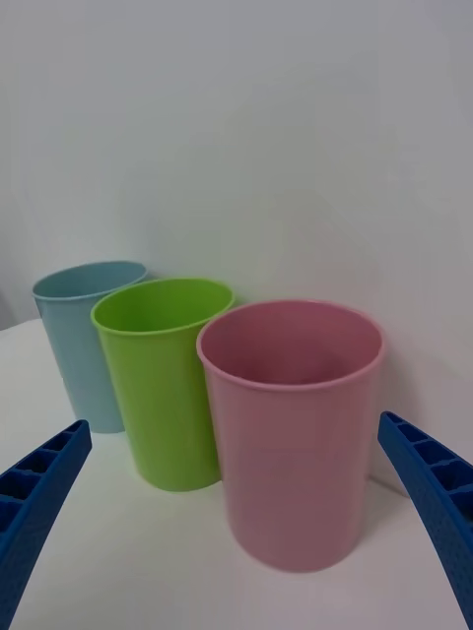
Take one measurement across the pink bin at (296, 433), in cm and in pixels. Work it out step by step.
Real size: about 26.7 cm
Edges: (282, 300), (331, 565)
Size in pixels = sqrt((331 - 282)^2 + (565 - 300)^2) = 269 px
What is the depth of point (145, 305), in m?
0.52
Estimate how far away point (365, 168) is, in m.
0.34
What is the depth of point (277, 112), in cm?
37.9
